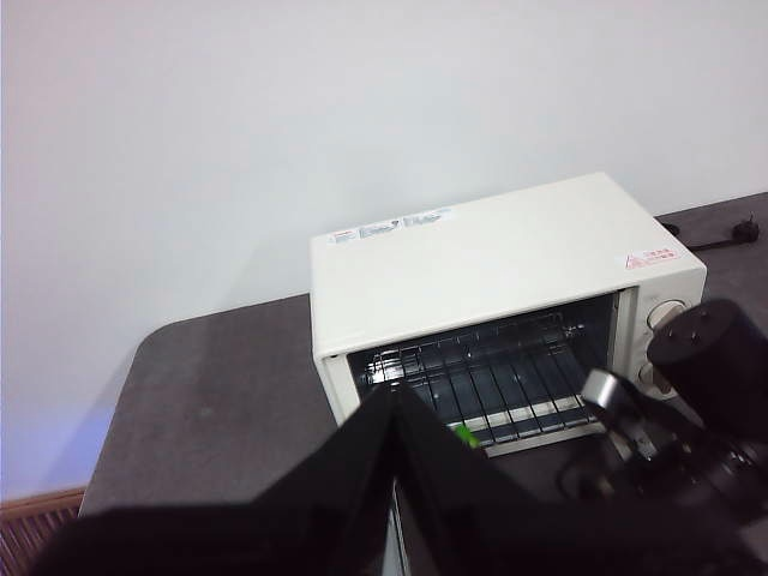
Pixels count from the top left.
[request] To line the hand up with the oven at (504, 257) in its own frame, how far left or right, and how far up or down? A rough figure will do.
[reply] Right: 0.11 m, down: 0.09 m
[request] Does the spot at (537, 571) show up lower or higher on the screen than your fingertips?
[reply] Lower
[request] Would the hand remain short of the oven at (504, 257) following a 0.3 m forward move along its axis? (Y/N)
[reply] Y
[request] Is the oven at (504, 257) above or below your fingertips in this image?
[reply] Above
